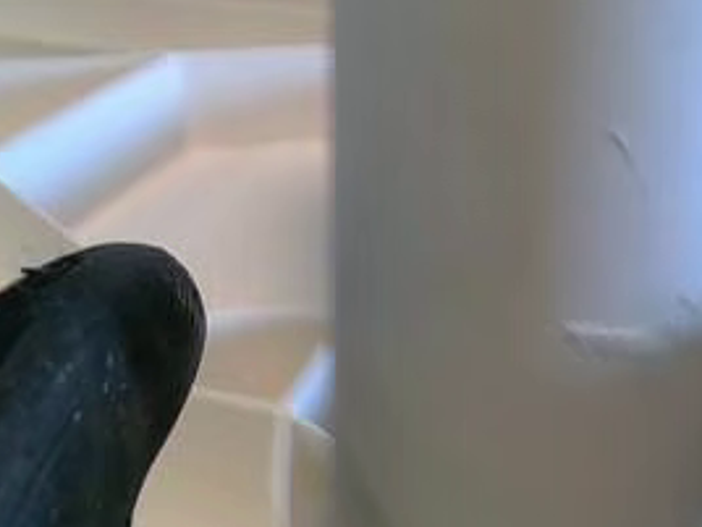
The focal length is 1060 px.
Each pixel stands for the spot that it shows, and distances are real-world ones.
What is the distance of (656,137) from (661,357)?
0.058 feet

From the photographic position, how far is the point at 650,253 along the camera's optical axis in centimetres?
6.9

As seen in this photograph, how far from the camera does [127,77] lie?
0.311 m

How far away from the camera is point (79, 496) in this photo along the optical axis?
0.239 feet

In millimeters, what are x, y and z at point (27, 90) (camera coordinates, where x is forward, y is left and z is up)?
(299, 91, 49)

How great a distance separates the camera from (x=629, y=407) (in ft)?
0.245

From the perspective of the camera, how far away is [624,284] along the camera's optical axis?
0.070m

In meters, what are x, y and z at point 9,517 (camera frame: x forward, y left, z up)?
(0.066, 0.021, -0.015)

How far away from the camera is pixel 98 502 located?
0.076 metres

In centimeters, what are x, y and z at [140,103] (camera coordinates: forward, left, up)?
(30.6, 6.1, 4.7)

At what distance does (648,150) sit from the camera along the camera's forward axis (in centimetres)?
6.5

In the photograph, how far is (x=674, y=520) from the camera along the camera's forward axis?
0.081 meters

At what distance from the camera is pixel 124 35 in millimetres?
367
